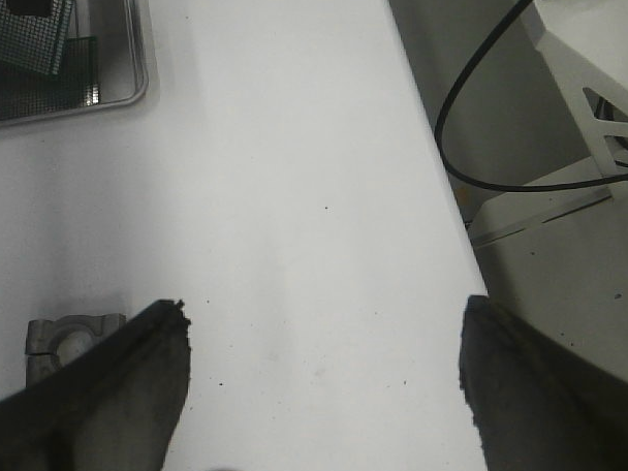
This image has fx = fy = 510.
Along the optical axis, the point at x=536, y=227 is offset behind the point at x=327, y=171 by three hundred twenty-two millimetres.
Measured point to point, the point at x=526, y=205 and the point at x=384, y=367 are six hundred eleven millimetres apart.
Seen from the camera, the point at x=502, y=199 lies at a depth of eight hundred ninety-four millimetres.
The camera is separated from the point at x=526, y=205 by eight hundred ten millimetres.
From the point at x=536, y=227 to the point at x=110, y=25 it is five hundred thirty-seven millimetres.
